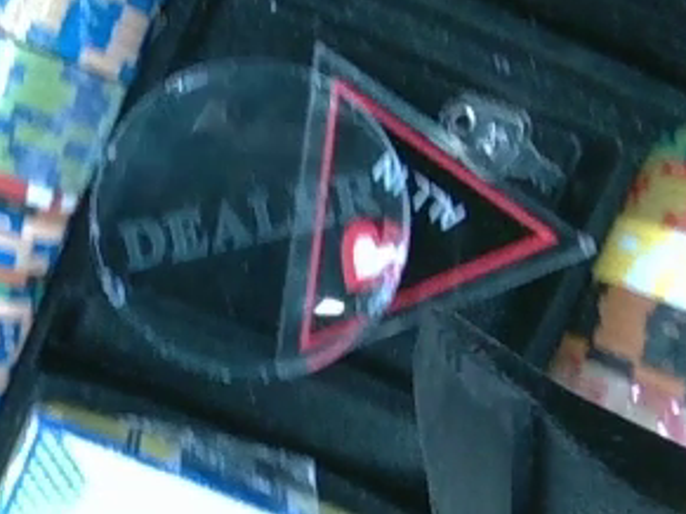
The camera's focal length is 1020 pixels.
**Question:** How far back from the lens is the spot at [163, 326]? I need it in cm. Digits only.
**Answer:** 20.3

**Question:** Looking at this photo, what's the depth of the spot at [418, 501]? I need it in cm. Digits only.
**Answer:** 24.0

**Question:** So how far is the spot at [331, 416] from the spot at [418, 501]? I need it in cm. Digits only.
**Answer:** 2.7

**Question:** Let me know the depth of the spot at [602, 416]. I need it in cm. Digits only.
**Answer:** 10.9

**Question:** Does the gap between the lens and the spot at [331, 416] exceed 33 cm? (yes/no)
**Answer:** No

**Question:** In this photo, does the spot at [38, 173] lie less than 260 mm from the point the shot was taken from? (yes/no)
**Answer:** Yes

